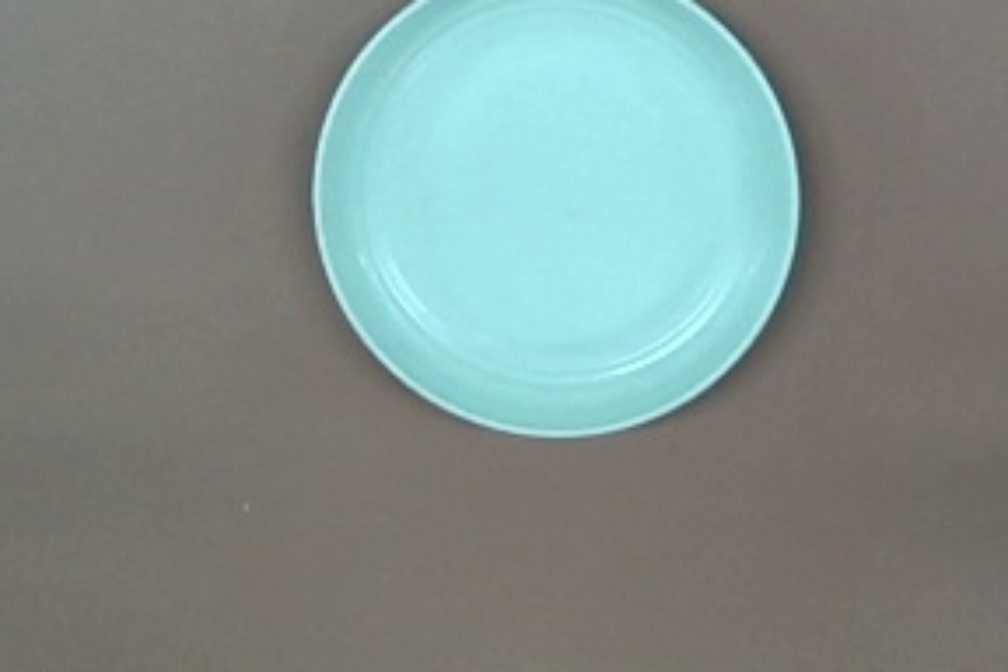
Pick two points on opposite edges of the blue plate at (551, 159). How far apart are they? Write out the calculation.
Real size ≈ 19.9 cm
Edge pixels: (316, 197), (799, 197)
Apparent size = 799 - 316 = 483 px
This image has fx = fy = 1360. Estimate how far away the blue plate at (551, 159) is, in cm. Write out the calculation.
Depth = focal length * real size / apparent size = 1360 * 19.9 / 483 = 56.0 cm
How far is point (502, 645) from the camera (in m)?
0.619
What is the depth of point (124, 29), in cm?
57.1
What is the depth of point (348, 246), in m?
0.567
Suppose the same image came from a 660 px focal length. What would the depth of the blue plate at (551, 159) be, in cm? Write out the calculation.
Depth = focal length * real size / apparent size = 660 * 19.9 / 483 = 27.2 cm
